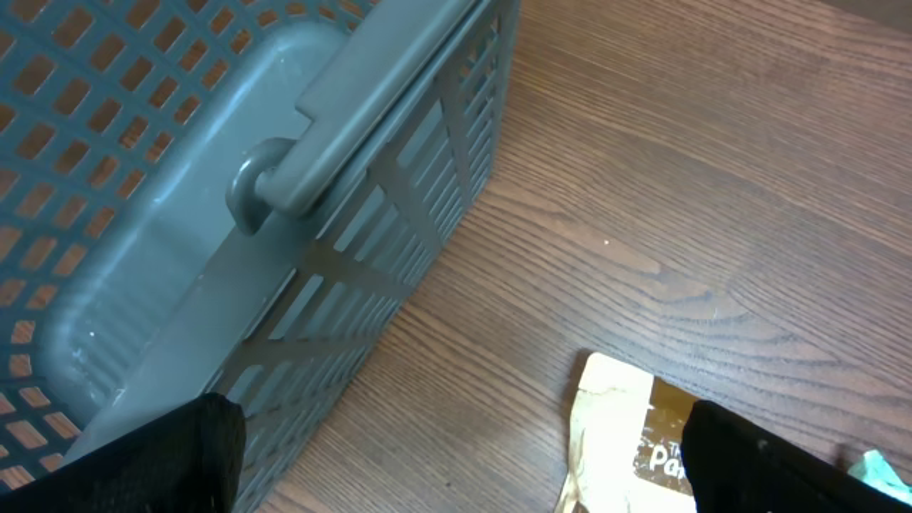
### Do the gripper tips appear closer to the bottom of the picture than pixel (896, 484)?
no

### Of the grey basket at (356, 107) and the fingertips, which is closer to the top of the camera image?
the grey basket at (356, 107)

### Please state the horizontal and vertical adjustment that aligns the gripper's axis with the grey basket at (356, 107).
left by 0.023 metres and up by 0.056 metres

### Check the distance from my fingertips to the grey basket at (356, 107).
0.074 metres

